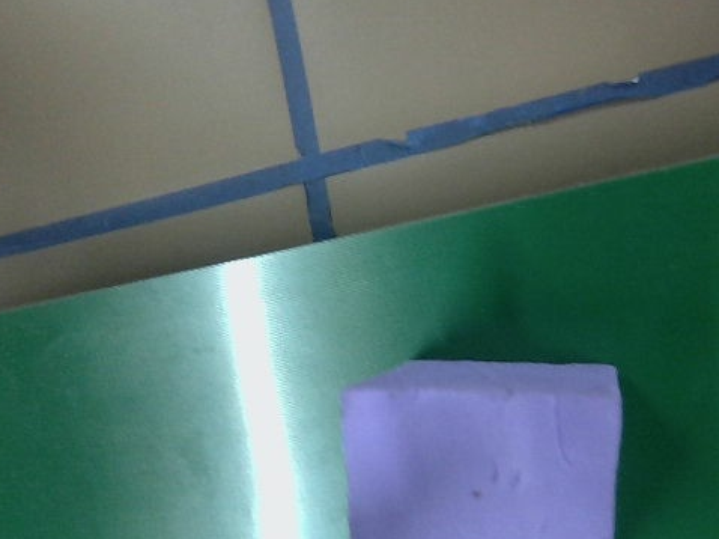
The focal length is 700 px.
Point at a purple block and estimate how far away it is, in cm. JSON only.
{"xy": [482, 511], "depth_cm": 15.7}
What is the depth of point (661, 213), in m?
0.19
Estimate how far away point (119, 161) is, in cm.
30.5
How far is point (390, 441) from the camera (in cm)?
16.2
